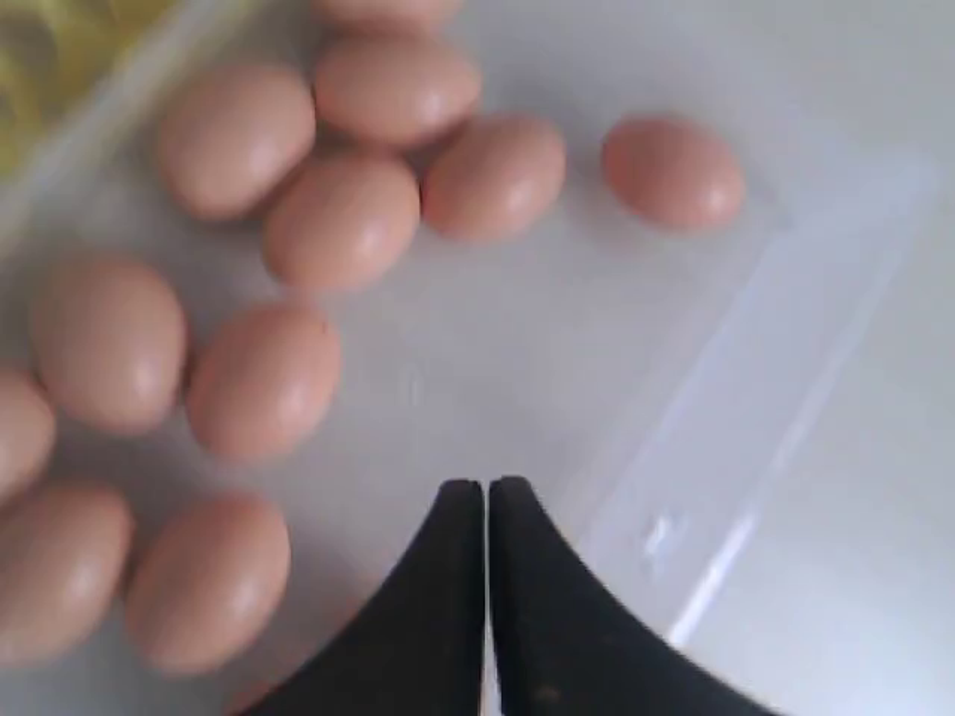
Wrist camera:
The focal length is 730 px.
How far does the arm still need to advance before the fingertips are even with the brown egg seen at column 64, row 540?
Approx. 7.3 centimetres.
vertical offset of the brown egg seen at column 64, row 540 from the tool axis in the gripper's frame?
The gripper should go 5.4 centimetres down.
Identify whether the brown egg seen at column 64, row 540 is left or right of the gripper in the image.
Left, no doubt.
